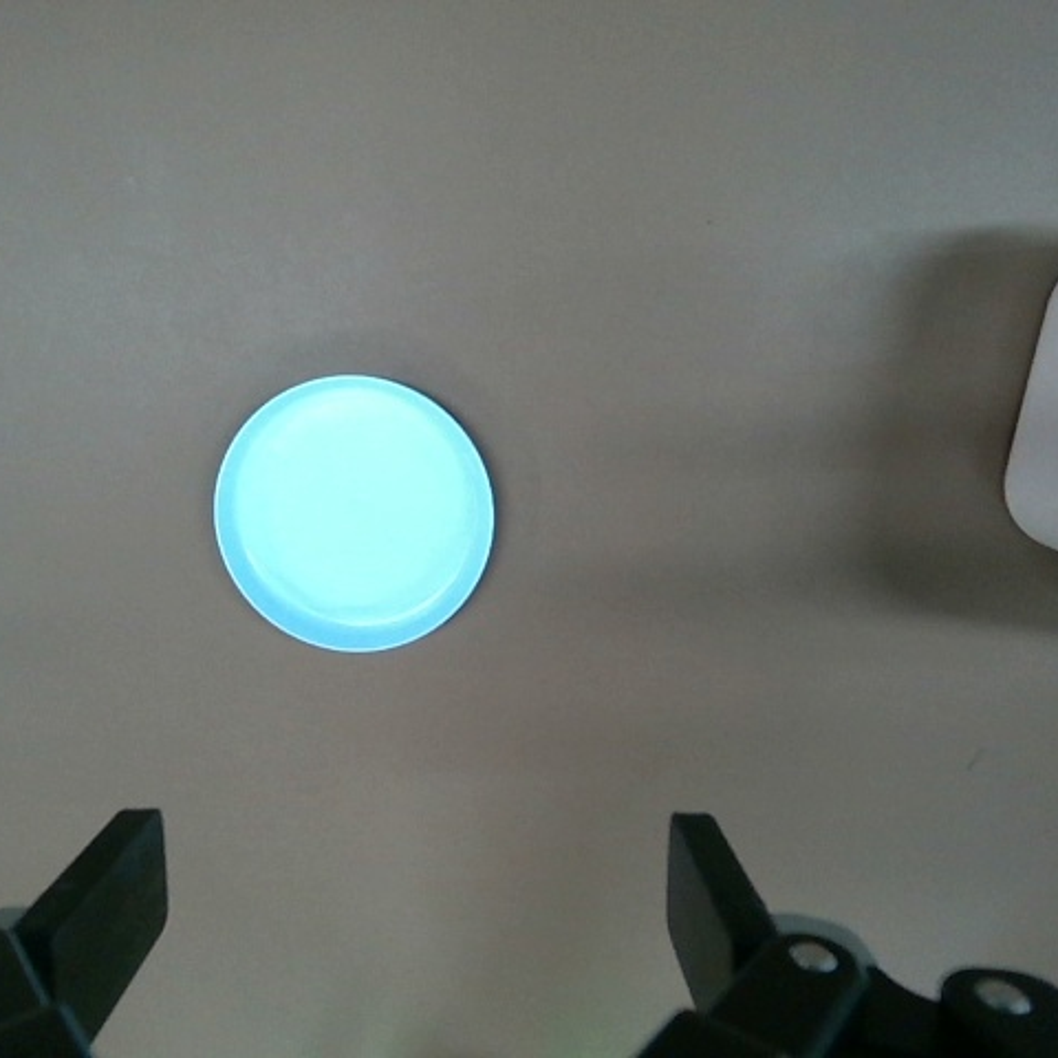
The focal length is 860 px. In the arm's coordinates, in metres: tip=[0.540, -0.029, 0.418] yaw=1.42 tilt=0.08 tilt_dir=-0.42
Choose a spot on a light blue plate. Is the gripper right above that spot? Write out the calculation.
Light blue plate: at (353, 497)
Spot straight below the gripper: (468, 529)
Error right in the picture ≈ -0.077 m
Error up in the picture ≈ 0.023 m
Picture right, in the arm's axes = (cos(yaw), sin(yaw)) = (cos(1.42), sin(1.42)) = (0.150, 0.989)
Picture up, in the arm's axes = (-sin(yaw), cos(yaw)) = (-0.989, 0.150)
Move = error right × picture right + error up × picture up = -0.077 × (0.150, 0.989) + 0.023 × (-0.989, 0.150) = (-0.034, -0.073) m
New position = tip + move = (0.540, -0.029) + (-0.034, -0.073) = (0.506, -0.102) m
Length of the move = √((-0.034)² + (-0.073)²) = 0.081 m
Lined up (within 0.02 m)? 0.081 ≥ 0.02, so no
